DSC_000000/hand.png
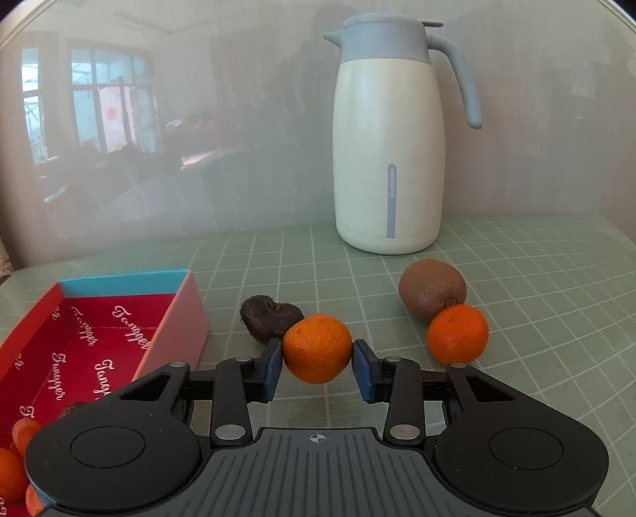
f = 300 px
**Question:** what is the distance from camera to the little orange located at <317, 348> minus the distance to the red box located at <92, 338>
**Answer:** roughly -9.3 cm

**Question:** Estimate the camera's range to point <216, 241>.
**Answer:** roughly 37.5 cm

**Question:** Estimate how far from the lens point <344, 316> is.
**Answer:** roughly 23.9 cm

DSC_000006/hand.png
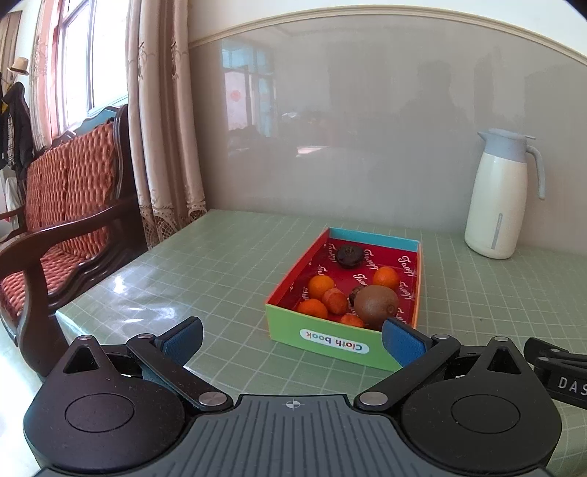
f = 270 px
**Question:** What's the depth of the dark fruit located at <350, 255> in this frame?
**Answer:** roughly 45.0 cm

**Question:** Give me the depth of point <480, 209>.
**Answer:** roughly 45.1 cm

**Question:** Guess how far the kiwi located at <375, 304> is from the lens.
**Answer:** roughly 29.8 cm

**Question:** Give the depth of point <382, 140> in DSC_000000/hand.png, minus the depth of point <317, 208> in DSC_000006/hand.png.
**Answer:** -44.5 cm

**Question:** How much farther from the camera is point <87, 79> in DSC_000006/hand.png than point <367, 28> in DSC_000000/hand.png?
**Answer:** 72.2 cm

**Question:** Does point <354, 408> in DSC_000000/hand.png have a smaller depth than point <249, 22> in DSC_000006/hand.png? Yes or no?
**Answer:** yes

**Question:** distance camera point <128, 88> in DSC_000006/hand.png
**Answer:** roughly 56.6 cm

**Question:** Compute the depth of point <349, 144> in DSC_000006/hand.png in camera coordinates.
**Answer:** roughly 60.3 cm

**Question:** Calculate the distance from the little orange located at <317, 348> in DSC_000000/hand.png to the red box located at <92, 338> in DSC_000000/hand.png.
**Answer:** roughly 23.8 cm

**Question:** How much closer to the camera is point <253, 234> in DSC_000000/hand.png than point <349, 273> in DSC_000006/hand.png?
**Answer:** 6.1 cm

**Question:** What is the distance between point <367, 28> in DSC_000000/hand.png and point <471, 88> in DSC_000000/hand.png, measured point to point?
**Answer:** roughly 12.4 cm

